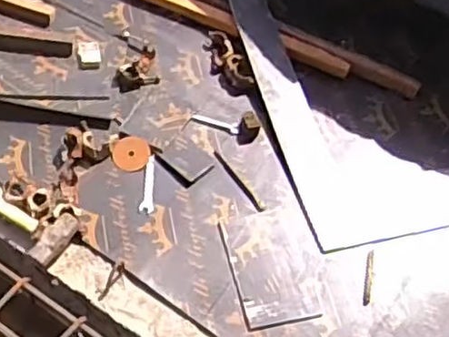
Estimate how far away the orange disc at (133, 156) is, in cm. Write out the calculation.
Opposite edges: (110, 154), (151, 154)
Physical size parallel to the image plane: about 11.4 cm
Apparent size = 151 - 110 = 41 px
Focal length: about 660 px
Distance from the camera = focal length * physical size / apparent size = 660 * 11.4 / 41 = 183.5 cm
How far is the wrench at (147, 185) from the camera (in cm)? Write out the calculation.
Opposite edges: (154, 154), (144, 215)
Physical size parallel to the image plane: about 16.5 cm
Apparent size = sqrt((154 - 144)^2 + (215 - 154)^2) = 62 px
Distance from the camera = focal length * physical size / apparent size = 660 * 16.5 / 62 = 175.6 cm
